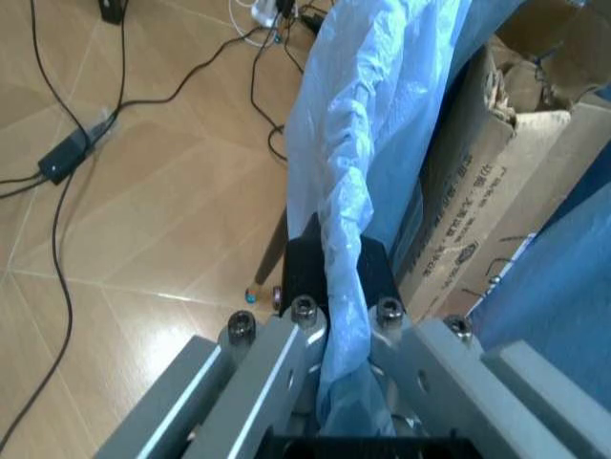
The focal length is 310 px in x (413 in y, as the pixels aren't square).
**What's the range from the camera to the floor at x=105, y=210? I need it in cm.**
roughly 82.2 cm

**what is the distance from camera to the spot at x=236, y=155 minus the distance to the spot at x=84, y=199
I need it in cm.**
roughly 17.0 cm

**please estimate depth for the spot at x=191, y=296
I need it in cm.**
roughly 82.2 cm

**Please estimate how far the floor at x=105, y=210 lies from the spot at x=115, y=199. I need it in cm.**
roughly 3.3 cm

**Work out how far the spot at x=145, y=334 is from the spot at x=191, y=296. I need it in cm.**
roughly 12.6 cm

